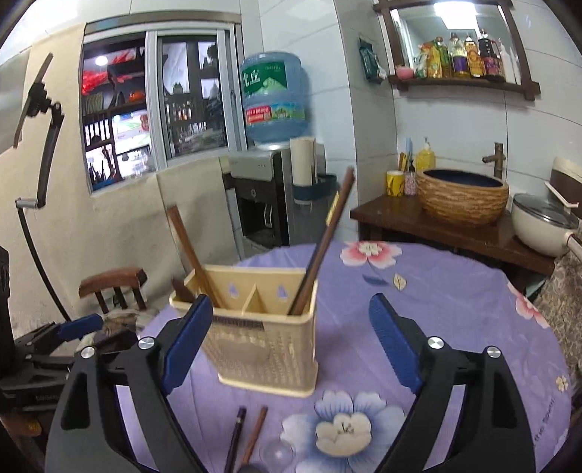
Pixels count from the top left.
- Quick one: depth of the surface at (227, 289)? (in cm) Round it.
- The camera is 26 centimetres from the surface at (227, 289).
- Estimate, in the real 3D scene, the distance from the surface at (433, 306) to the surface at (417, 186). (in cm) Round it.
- ~53 centimetres
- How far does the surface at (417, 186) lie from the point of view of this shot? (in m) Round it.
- Looks like 0.73 metres.
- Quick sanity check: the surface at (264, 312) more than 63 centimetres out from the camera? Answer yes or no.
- No.
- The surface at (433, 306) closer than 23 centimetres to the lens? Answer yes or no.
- No.
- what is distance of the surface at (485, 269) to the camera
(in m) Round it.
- Estimated at 0.38 metres.
